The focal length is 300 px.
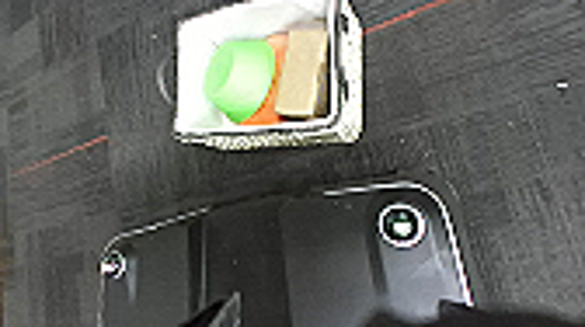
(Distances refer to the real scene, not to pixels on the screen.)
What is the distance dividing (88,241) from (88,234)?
2.4 centimetres

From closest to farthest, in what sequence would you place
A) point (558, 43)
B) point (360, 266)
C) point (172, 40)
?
point (360, 266)
point (558, 43)
point (172, 40)

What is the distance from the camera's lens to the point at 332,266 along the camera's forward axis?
41.5 cm

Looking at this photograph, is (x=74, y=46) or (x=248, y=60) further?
(x=74, y=46)

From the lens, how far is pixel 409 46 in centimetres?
65.1

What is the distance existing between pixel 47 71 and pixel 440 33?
141.0 cm

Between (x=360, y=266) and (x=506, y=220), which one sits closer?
(x=360, y=266)

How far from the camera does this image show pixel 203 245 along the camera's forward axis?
56.5cm

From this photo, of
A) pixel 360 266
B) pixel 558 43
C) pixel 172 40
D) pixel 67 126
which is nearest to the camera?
pixel 360 266

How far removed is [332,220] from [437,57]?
441 millimetres

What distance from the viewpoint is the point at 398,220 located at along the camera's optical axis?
381 millimetres

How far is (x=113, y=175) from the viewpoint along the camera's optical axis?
3.336 ft

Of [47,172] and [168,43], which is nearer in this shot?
[168,43]

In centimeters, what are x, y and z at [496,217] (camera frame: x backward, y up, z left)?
(-57.1, -9.7, -40.0)

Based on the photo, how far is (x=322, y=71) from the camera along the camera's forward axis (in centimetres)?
57.8

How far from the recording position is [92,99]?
1.086m

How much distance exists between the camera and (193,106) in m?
0.723

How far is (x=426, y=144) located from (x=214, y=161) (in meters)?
0.539

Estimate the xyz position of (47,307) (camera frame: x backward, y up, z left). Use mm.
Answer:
(-1122, -527, 881)

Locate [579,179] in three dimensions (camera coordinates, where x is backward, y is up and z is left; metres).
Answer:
(-0.520, -0.022, -0.510)

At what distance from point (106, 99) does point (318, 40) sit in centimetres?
83.8

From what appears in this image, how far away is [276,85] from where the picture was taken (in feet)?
2.214

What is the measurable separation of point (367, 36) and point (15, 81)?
1.490 metres
